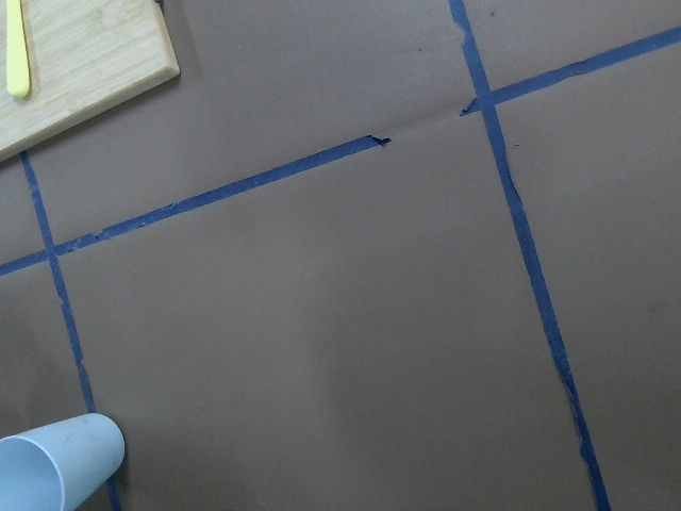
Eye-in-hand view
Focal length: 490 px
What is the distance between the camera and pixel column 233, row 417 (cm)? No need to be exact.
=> About 41 cm
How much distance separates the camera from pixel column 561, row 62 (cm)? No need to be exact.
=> About 34 cm
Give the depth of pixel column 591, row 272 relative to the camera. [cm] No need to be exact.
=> About 34 cm
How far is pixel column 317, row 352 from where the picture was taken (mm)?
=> About 389 mm
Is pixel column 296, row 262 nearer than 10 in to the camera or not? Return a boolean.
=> False
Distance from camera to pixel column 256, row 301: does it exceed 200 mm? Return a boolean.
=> True
